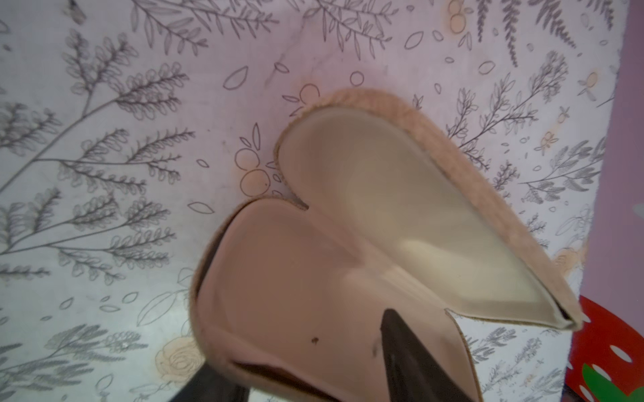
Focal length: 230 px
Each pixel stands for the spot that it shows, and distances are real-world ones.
Question: Estimate the distance that separates point <557, 26> and point <568, 157>.
Answer: ~9.1 cm.

Question: Depth to point <510, 88>, please.
Answer: ~13.7 cm.

Question: Distance of point <514, 105> relative to point <510, 88>?
Answer: ~1.0 cm.

Question: distance camera point <232, 61>
Answer: ~9.2 cm.

Question: whats closer to the camera point <279, 191> or point <514, 105>
Answer: Point <279, 191>.

Question: How far is point <568, 157> from me, looking through this camera?
Answer: ~17.2 cm.

